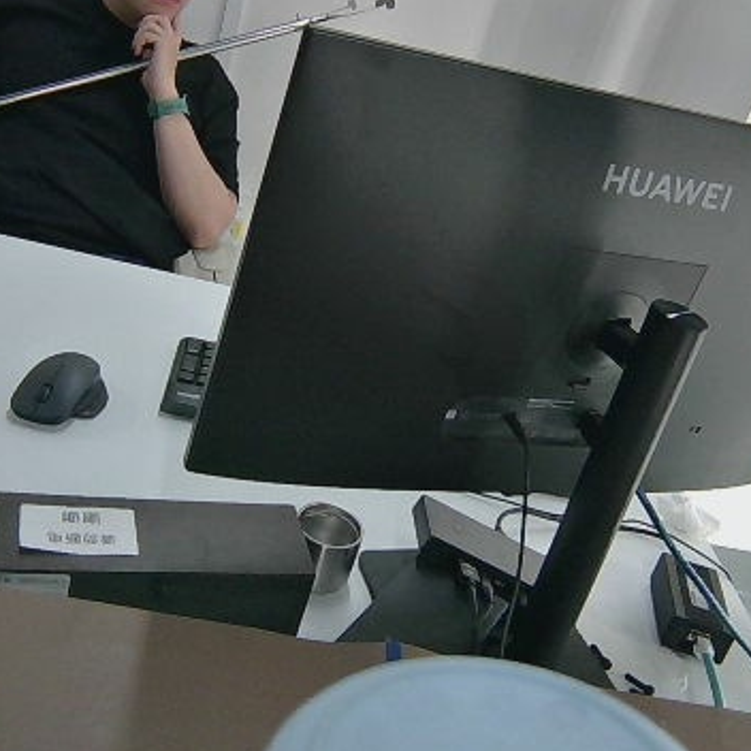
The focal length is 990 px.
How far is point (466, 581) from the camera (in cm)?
78.6
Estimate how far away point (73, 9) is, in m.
1.620
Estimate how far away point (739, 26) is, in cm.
182.0
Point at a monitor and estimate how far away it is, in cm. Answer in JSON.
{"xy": [466, 220], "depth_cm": 61.5}
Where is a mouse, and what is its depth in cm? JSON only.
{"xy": [62, 387], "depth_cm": 90.6}
